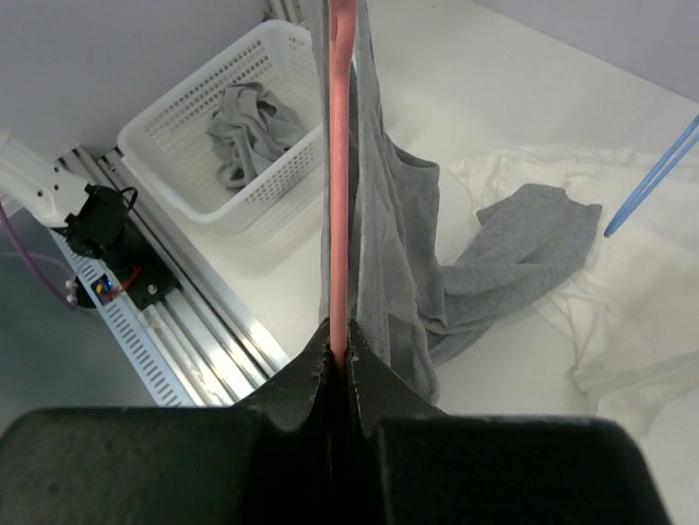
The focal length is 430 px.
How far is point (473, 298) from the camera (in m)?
0.517
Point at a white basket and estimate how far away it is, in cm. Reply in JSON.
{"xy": [166, 142], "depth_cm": 70.8}
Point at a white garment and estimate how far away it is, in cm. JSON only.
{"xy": [627, 312], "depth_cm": 50.9}
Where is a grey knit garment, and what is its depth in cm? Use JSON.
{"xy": [253, 128], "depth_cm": 63.4}
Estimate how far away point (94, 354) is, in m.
0.608
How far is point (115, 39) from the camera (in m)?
0.732
